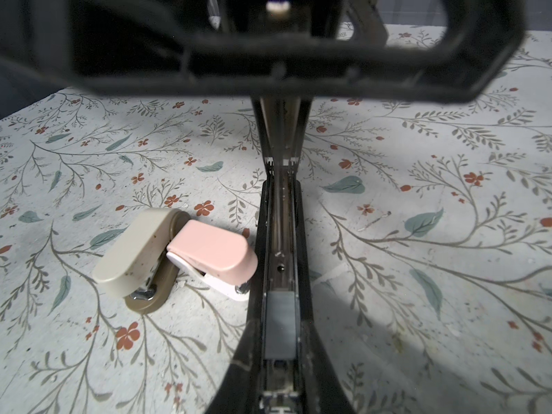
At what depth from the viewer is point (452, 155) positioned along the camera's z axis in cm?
19.2

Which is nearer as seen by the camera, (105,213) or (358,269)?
(358,269)

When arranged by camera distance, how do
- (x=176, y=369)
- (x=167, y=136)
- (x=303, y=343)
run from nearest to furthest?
(x=303, y=343) < (x=176, y=369) < (x=167, y=136)

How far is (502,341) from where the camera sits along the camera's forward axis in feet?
0.379

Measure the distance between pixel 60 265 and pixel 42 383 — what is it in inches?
3.21

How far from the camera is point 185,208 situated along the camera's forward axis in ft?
0.675

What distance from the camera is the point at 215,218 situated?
194mm

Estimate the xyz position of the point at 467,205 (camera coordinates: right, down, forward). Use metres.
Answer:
(0.137, -0.001, 0.162)

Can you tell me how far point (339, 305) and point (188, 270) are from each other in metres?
0.096

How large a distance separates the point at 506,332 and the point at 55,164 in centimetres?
43.0

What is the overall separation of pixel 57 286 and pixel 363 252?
0.739ft

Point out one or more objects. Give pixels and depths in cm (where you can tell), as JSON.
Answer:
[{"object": "beige mini stapler", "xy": [137, 258], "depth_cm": 13.7}, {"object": "black stapler", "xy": [280, 233]}]

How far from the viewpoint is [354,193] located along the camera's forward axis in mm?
185

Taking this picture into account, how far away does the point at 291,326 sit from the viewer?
85 mm

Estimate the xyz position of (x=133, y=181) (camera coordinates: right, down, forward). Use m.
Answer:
(-0.144, -0.024, 0.239)

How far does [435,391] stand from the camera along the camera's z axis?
10.9 centimetres

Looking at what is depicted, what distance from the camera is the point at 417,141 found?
209 mm

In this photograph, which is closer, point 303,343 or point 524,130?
point 303,343
